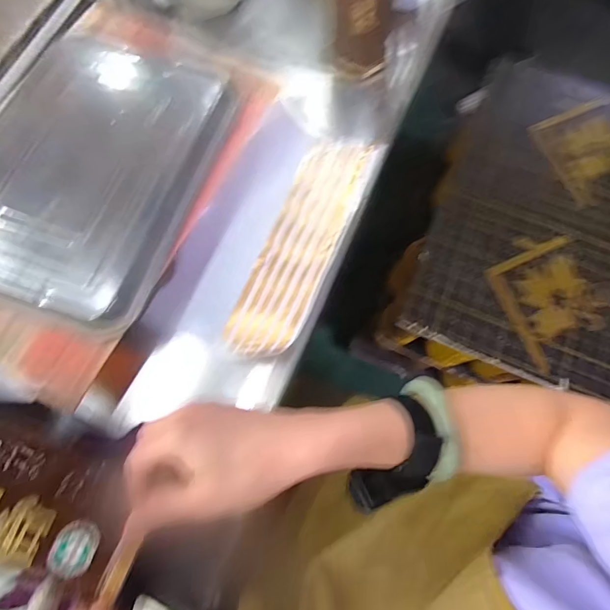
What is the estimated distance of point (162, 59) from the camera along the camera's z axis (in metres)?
0.46

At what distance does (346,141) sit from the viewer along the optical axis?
0.50 metres

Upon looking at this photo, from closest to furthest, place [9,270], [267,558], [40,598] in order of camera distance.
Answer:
[40,598]
[9,270]
[267,558]

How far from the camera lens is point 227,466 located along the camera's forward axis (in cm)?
24.2

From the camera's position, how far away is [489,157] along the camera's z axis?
2.241ft

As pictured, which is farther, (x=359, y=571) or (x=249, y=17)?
(x=249, y=17)

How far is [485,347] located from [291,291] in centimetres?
36.7

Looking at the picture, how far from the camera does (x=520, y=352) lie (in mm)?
592

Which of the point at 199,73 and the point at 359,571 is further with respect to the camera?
the point at 199,73

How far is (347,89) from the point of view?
1.732ft

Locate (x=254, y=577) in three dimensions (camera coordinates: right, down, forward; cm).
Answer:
(-5.4, 29.1, 39.5)

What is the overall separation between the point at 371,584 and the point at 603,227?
0.69 metres

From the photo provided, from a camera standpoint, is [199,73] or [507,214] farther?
[507,214]

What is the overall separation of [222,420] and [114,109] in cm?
37.9

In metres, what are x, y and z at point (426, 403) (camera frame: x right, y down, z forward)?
(0.089, 0.073, 0.274)

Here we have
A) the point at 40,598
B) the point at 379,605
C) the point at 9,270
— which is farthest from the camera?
the point at 9,270

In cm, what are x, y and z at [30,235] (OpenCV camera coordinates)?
(-27.4, -6.9, 37.0)

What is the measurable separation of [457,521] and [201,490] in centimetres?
26.9

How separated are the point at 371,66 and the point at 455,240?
308 millimetres

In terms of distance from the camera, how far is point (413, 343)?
790 millimetres

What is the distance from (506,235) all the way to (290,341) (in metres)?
0.48

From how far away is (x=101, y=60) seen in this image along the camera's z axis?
0.44 meters

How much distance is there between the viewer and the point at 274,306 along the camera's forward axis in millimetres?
415
